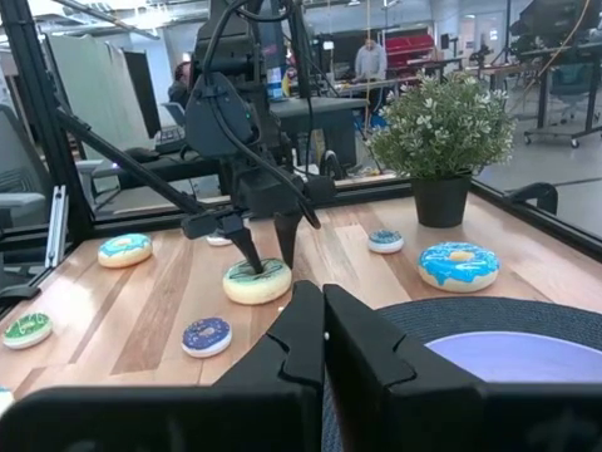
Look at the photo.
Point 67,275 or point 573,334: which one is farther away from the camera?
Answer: point 67,275
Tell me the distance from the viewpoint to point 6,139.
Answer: ~1694 millimeters
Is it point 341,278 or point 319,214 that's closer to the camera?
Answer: point 341,278
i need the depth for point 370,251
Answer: ~565 millimeters
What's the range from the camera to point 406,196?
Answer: ~769 millimeters
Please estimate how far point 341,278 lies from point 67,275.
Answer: ~407 millimeters
